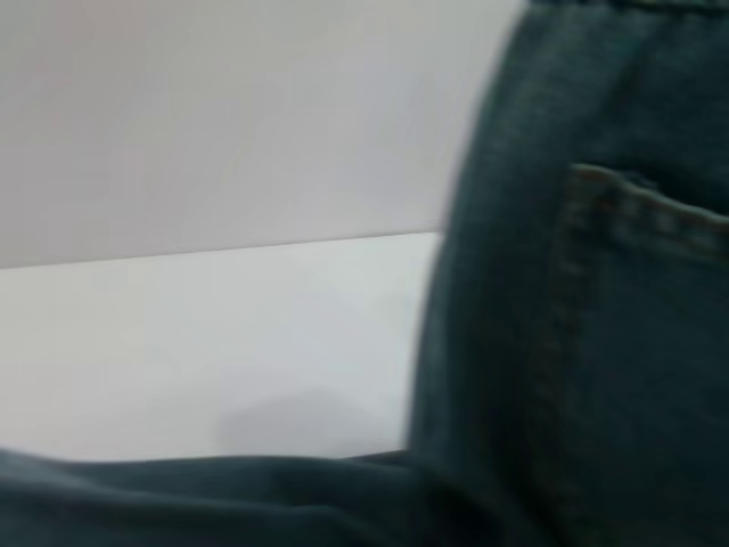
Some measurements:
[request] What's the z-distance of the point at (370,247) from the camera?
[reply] 54.0 cm
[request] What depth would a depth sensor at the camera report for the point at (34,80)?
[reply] 28.8 cm
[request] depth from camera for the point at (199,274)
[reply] 39.7 cm
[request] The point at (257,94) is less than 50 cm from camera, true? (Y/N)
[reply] Y
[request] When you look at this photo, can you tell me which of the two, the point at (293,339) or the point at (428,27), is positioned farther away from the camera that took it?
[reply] The point at (428,27)
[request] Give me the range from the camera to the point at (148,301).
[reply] 35.8 cm
